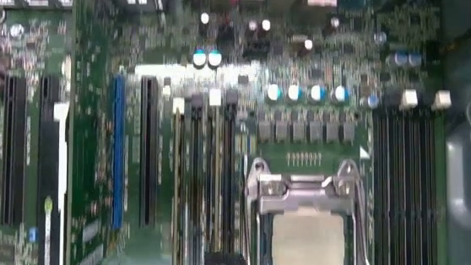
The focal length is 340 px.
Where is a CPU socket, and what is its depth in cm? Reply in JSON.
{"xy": [305, 221], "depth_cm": 19.9}
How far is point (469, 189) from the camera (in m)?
0.199
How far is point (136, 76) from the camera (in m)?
0.208
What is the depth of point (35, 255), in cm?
20.1
